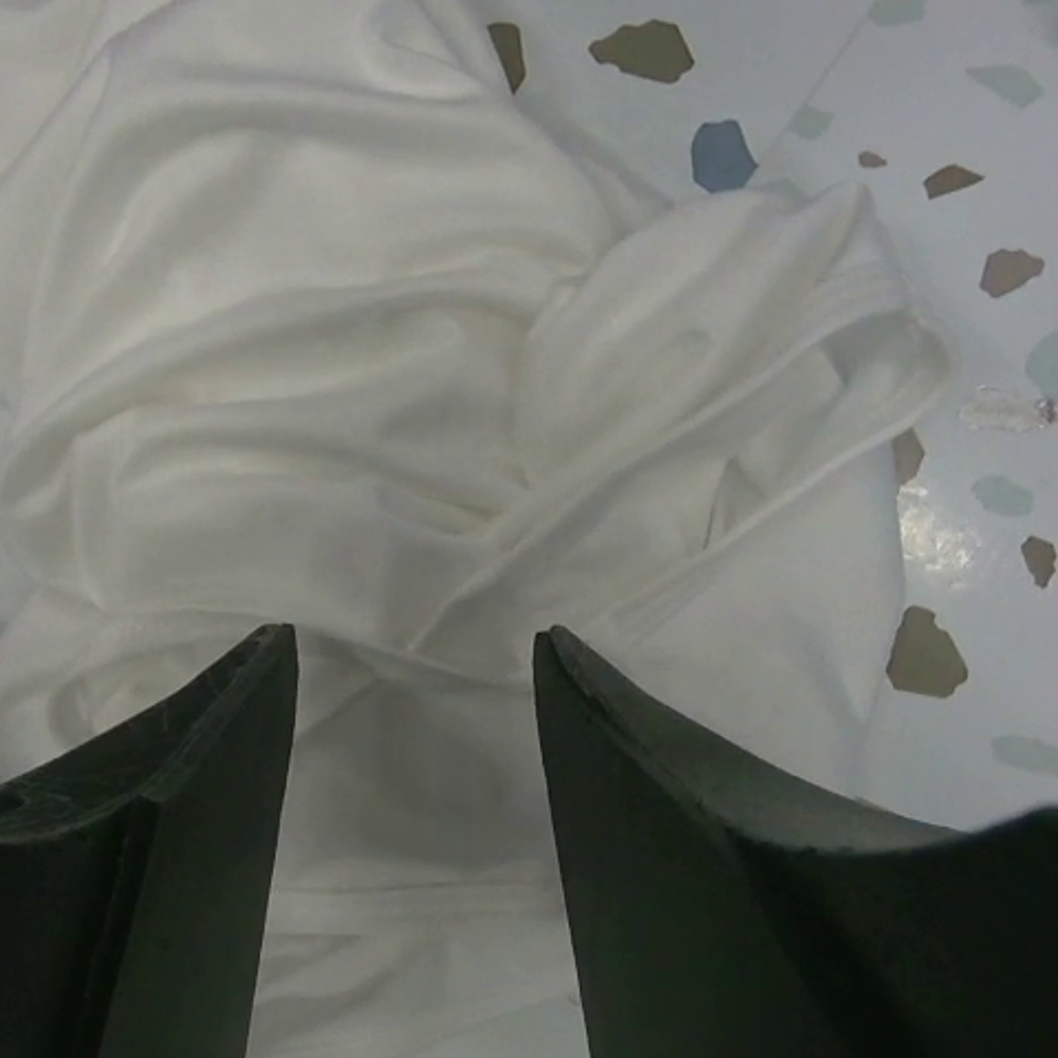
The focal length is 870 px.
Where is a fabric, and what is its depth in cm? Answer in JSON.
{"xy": [369, 369], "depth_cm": 15.2}
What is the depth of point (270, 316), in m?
0.150
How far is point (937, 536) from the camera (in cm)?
17.3
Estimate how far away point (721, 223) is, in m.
0.143
